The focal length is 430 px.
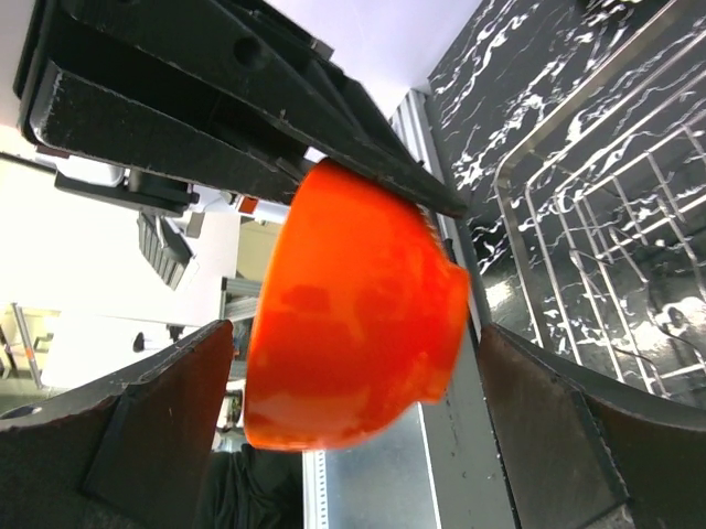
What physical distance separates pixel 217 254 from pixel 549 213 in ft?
7.694

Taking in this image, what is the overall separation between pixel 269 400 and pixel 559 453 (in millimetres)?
73

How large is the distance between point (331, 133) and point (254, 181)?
0.028 m

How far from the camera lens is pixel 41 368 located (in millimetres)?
2882

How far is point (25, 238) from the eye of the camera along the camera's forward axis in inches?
78.28

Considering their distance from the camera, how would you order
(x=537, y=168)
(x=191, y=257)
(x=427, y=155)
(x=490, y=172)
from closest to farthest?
1. (x=537, y=168)
2. (x=490, y=172)
3. (x=427, y=155)
4. (x=191, y=257)

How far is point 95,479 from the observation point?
0.070 m

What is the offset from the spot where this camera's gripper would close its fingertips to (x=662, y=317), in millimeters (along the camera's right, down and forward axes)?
(245, 19, 191)

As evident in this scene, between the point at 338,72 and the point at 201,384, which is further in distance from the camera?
the point at 338,72

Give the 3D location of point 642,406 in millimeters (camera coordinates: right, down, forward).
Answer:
(49, 24, 73)

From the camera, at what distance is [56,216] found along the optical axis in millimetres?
2069

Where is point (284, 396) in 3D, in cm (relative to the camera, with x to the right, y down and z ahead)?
(-2.0, 3.5, 11.8)

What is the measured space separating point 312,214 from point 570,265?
37.7 cm

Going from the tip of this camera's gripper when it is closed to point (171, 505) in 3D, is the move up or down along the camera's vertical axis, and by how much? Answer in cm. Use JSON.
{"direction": "down", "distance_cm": 3.5}

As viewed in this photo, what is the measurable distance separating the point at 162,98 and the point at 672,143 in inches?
15.61

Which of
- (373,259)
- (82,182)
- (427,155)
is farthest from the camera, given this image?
(427,155)

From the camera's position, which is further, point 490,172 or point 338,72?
point 490,172

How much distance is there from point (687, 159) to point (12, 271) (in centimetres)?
243.6

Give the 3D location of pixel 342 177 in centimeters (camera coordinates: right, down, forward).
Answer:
(-0.5, -2.8, 13.4)

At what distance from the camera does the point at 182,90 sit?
135 millimetres

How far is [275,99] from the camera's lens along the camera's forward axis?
12.5 centimetres

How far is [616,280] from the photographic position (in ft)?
1.248

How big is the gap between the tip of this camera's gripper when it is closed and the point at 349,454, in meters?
0.680

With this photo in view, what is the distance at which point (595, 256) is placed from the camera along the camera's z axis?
40.3 cm

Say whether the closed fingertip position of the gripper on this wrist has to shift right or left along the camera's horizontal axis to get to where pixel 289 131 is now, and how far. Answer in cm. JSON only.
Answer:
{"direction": "left", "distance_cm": 1.9}

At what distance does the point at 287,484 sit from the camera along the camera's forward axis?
1.079 m
